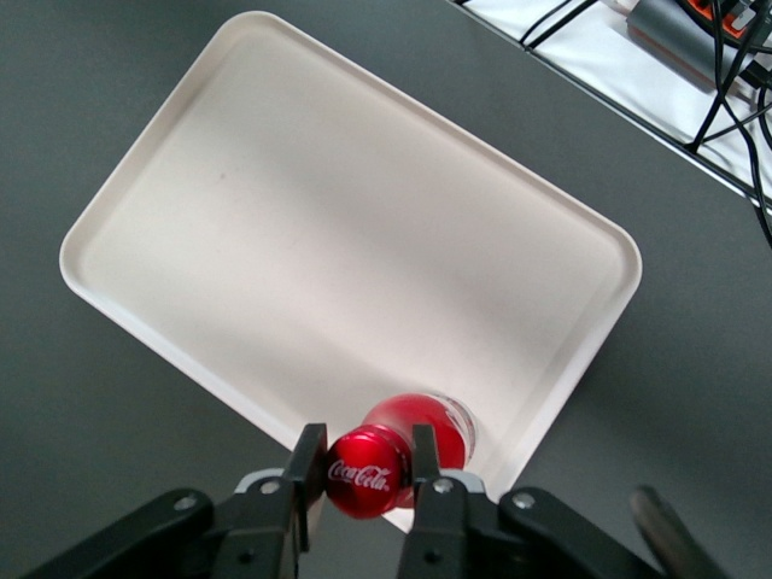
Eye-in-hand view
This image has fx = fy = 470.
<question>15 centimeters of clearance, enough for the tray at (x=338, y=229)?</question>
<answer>No</answer>
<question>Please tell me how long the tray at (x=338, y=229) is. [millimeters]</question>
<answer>382 millimeters</answer>
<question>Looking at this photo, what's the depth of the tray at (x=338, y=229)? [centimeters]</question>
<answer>35.7 centimeters</answer>
